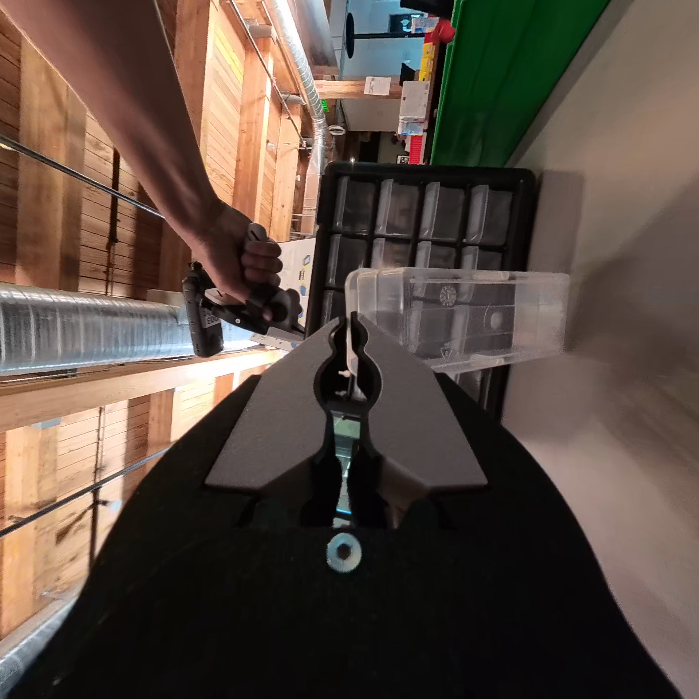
Depth of the spot at pixel 175,249 from the viewer?
Answer: 3.22 meters
How much distance separates the camera from the spot at pixel 36,390?
Answer: 1.82 meters
Of the spot at pixel 406,283 and the spot at pixel 5,522, which lies nearer to the camera?
Answer: the spot at pixel 406,283
Is it the spot at pixel 628,355 or the spot at pixel 100,537 that's farther from the camera?
Answer: the spot at pixel 100,537
From where this photo was taken, how far away is the spot at pixel 694,683?
Answer: 0.10 meters
